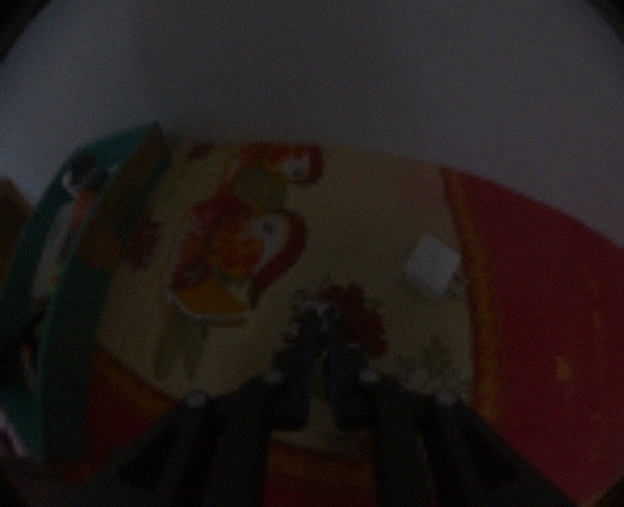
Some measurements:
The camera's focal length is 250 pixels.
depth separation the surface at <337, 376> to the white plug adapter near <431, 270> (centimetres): 5.0
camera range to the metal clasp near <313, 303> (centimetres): 14.2
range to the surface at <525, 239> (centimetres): 15.7
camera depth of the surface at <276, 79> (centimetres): 16.5
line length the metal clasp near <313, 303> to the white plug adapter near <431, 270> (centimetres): 7.0
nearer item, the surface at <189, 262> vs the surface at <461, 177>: surface at <189, 262>
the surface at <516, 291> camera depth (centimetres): 13.6
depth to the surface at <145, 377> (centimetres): 11.8
